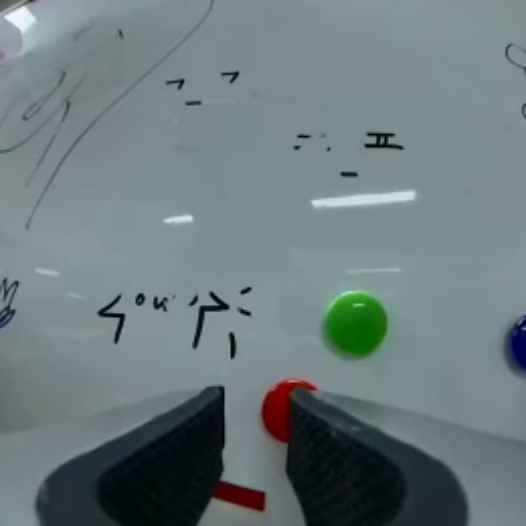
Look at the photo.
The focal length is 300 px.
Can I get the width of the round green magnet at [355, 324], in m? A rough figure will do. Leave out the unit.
0.03
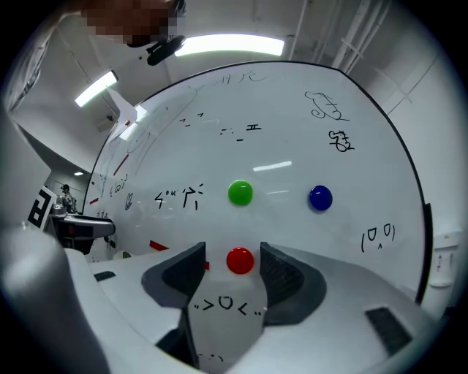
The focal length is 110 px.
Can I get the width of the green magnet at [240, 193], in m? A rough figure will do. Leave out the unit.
0.03
